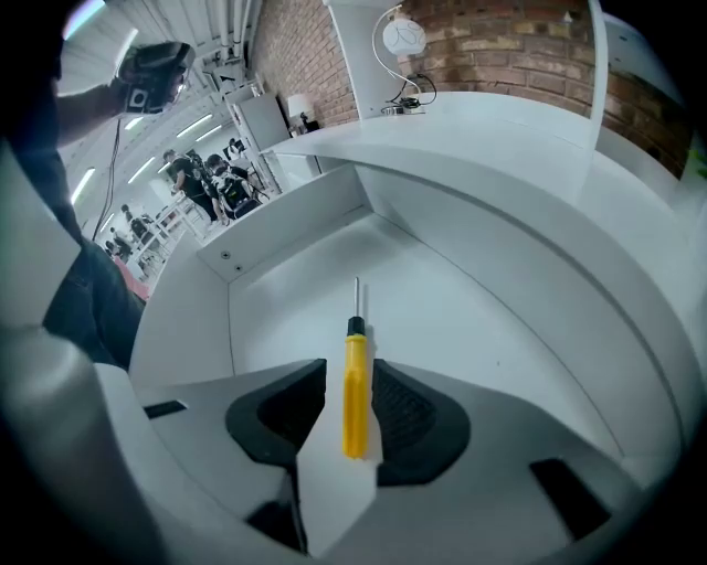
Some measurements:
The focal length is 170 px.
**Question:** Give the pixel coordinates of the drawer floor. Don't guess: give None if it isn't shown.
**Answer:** (474,309)

